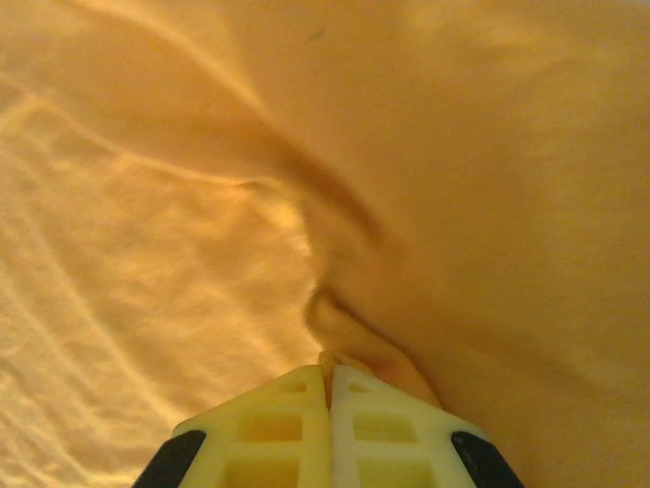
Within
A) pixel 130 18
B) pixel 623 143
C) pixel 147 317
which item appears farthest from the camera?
pixel 147 317

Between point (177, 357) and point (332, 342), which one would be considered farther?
point (177, 357)

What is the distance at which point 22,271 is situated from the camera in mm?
188

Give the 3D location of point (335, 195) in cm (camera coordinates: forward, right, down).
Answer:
(10.7, 0.3, -1.3)

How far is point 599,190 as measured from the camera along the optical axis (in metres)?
0.082

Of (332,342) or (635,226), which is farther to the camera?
(332,342)

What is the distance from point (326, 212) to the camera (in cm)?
10.8

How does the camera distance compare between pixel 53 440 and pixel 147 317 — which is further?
pixel 53 440

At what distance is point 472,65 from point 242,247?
0.269 ft

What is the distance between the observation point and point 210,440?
0.059 metres

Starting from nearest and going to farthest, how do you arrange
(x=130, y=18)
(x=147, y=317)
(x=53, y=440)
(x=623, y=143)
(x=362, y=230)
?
(x=623, y=143) < (x=362, y=230) < (x=130, y=18) < (x=147, y=317) < (x=53, y=440)

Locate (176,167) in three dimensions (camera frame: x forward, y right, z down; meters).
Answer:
(0.133, -0.049, -0.026)

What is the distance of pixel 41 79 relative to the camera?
0.506 feet

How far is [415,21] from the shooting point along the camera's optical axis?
0.088 meters

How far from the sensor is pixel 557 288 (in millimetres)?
88

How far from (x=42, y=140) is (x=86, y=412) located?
12.6 cm

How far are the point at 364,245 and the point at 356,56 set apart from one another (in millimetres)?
47

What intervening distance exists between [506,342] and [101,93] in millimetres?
152

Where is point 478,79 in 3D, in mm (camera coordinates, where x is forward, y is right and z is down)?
(86, 34, -36)

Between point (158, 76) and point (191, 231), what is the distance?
0.051 m

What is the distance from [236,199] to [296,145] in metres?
0.029

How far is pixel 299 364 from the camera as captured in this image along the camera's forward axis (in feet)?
0.419

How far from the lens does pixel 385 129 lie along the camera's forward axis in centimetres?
9.6
